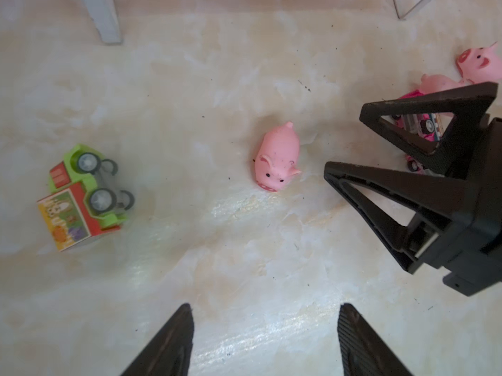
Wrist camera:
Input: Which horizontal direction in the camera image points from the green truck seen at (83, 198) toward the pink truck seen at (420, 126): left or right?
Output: right
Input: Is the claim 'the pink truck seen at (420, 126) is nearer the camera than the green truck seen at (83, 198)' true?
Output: no
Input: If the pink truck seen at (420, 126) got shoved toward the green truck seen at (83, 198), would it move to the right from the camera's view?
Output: no
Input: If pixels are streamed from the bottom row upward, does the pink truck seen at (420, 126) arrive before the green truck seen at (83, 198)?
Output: no
